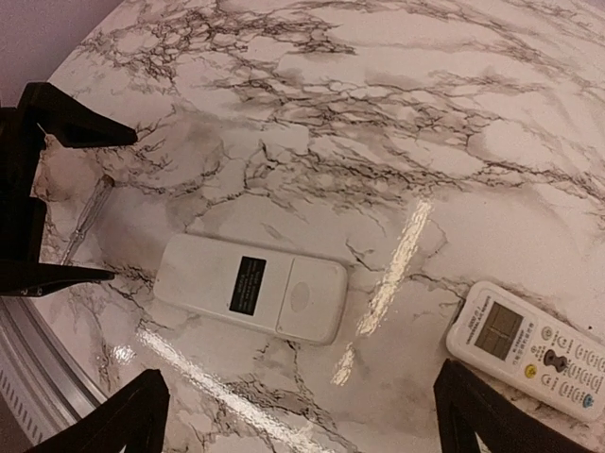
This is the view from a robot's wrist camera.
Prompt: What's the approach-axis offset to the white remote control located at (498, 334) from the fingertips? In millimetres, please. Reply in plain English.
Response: The fingertips would draw even with the white remote control located at (498, 334) after a forward move of 50 millimetres.

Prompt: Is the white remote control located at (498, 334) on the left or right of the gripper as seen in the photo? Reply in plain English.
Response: Relative to the end effector, the white remote control located at (498, 334) falls on the right.

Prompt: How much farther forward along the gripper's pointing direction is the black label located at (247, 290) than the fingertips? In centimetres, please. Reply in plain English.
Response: Along the tool axis, the black label located at (247, 290) sits beyond the tool tip by 10.2 centimetres.

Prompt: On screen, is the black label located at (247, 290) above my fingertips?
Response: Yes.

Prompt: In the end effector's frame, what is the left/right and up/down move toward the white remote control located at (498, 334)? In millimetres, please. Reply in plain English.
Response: The in-plane displacement from the gripper axis to the white remote control located at (498, 334) amounts to 116 millimetres to the right and 39 millimetres down.

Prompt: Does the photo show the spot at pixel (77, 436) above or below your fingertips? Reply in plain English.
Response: The spot at pixel (77, 436) appears below the fingertips in the photo.

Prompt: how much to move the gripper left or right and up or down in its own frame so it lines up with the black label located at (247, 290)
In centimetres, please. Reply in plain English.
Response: In the tool frame, pointing the fingers straight at the black label located at (247, 290) calls for a shift of 3.3 centimetres to the left and 4.0 centimetres down.

